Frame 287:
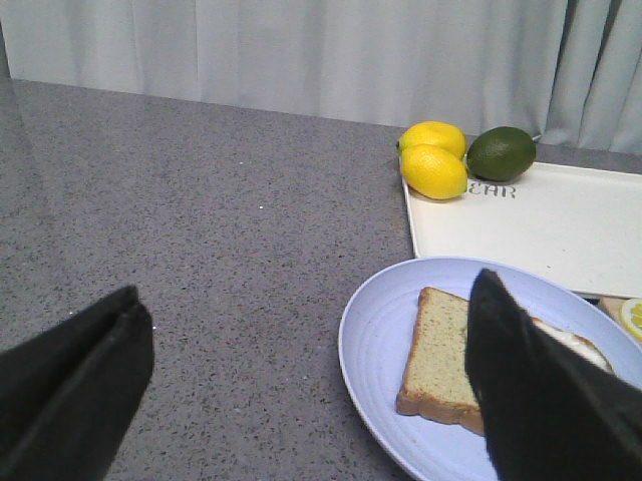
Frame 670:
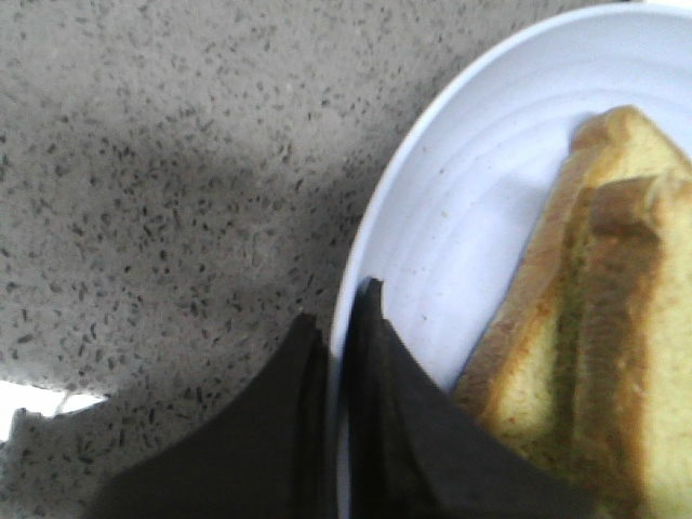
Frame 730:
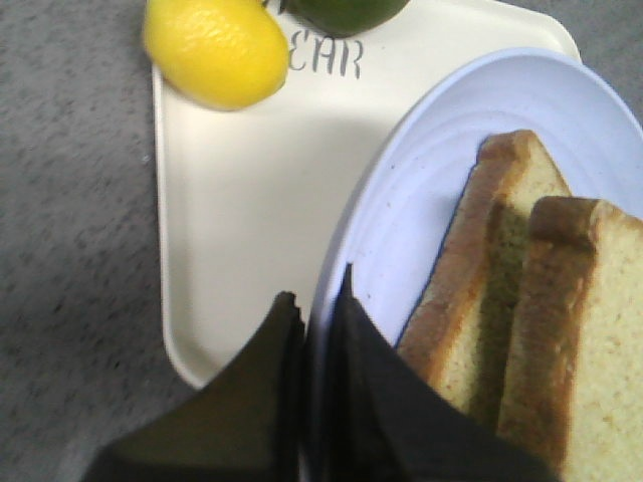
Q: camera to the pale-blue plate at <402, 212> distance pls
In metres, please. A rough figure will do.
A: about 0.18 m
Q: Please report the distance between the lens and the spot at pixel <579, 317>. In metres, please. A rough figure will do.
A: about 0.14 m
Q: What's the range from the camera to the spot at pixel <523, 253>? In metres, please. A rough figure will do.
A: about 0.18 m
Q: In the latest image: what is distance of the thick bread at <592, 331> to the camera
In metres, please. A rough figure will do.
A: about 0.14 m
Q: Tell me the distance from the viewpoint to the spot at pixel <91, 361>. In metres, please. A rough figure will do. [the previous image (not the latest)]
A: about 0.14 m
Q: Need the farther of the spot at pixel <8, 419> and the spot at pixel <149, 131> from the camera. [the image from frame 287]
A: the spot at pixel <149, 131>
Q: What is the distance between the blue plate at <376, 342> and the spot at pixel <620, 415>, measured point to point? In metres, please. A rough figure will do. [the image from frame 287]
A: about 0.32 m
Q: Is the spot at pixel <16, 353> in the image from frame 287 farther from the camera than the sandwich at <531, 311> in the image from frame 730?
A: no
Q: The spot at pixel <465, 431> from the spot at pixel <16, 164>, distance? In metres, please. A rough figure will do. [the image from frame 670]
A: about 0.13 m
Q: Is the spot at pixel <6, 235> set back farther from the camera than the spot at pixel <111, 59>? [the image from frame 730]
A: no
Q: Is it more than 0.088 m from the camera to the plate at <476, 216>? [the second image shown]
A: yes
